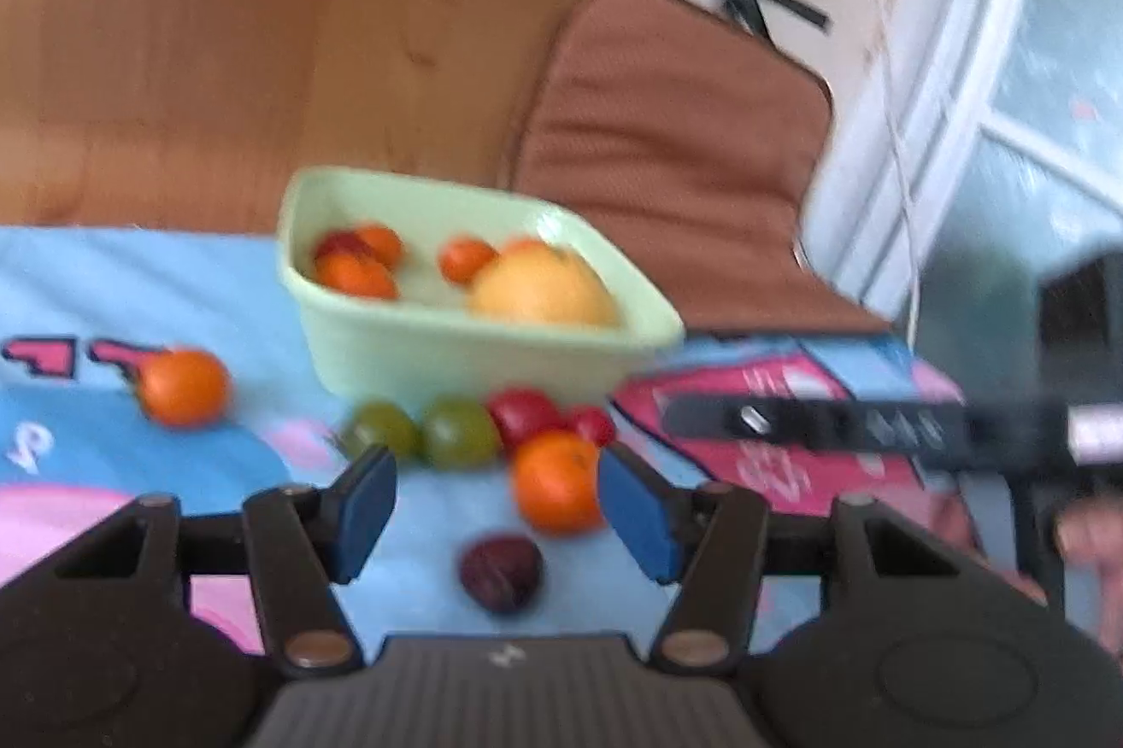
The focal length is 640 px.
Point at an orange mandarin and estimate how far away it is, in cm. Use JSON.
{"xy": [556, 482], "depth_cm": 21.2}
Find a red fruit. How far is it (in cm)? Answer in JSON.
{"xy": [521, 413], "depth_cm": 24.5}
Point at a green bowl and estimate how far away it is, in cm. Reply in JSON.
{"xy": [405, 353], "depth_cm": 23.7}
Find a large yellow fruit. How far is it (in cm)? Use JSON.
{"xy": [543, 291], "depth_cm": 27.5}
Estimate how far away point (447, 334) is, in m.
0.232
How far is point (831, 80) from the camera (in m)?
0.613
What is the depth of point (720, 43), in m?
0.499
